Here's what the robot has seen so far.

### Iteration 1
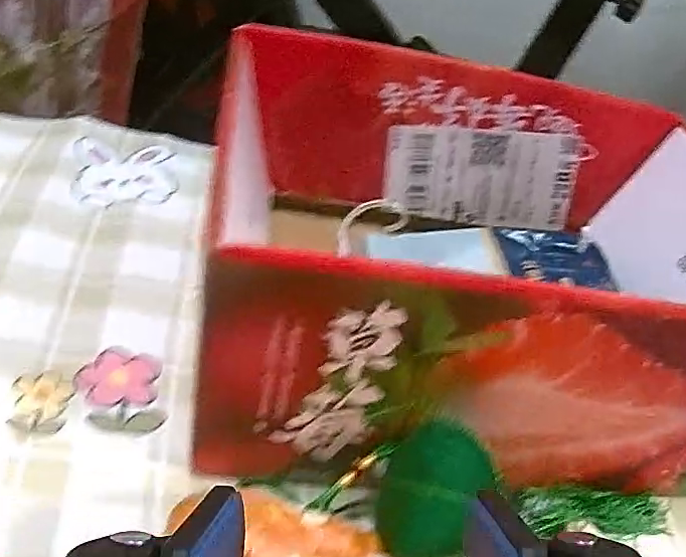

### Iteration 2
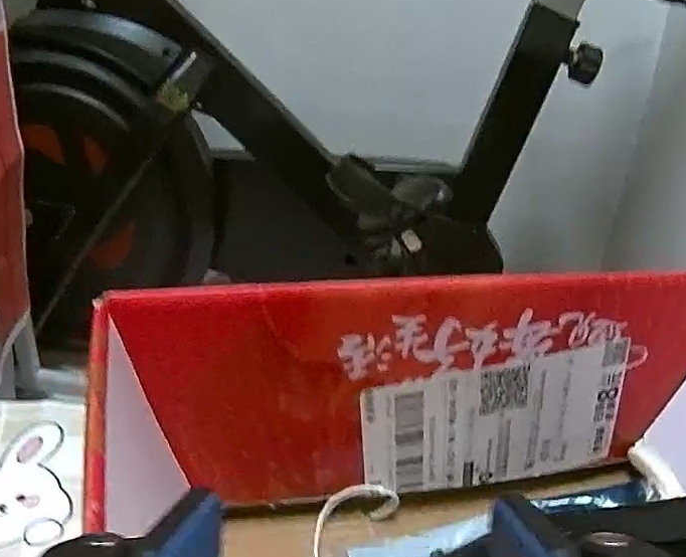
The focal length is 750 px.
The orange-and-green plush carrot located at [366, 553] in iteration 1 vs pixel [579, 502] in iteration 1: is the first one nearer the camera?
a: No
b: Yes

b

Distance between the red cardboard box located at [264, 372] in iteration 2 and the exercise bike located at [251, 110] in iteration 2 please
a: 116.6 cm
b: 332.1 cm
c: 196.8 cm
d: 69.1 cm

d

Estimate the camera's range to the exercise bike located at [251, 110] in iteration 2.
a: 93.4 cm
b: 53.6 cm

a

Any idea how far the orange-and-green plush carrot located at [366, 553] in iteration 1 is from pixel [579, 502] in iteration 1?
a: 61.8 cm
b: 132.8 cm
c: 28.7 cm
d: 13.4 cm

d

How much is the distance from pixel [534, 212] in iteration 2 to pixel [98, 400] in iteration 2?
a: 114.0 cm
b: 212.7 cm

a

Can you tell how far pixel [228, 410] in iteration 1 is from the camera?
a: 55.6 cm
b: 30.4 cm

b

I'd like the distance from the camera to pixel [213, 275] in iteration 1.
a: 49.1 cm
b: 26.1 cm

b

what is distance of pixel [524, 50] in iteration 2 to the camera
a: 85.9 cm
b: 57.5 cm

a

